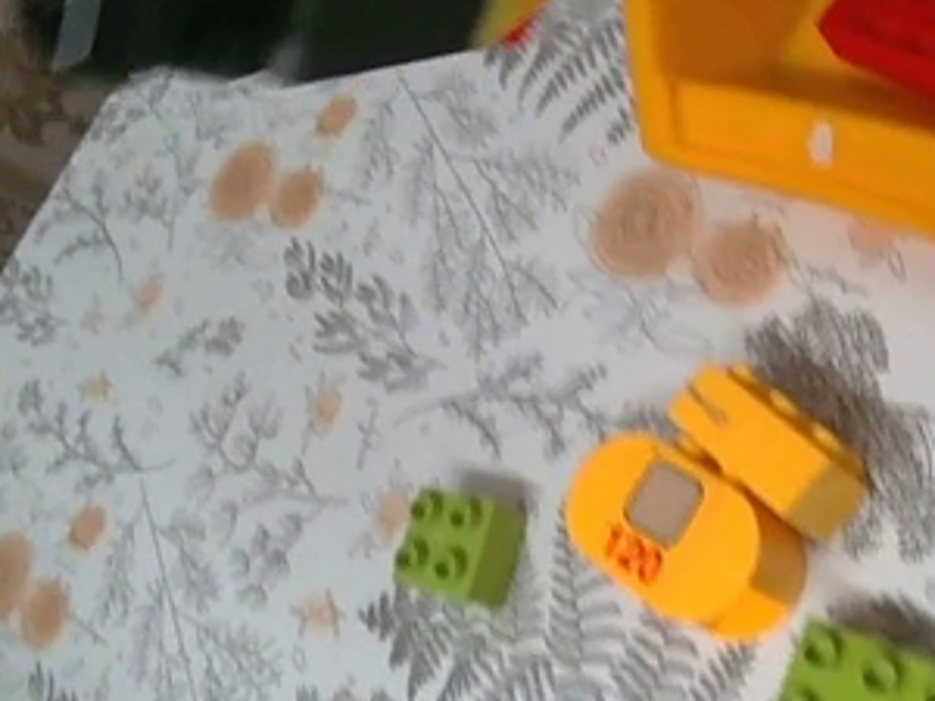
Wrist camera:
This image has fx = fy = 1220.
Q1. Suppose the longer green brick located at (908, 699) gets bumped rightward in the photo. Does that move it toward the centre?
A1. no

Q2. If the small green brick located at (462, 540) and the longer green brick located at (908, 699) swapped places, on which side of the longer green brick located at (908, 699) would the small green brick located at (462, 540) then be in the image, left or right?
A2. right

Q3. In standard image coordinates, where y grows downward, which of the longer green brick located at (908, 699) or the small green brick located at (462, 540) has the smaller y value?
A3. the small green brick

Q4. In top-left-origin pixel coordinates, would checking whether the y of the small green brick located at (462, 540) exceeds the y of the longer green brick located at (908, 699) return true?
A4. no

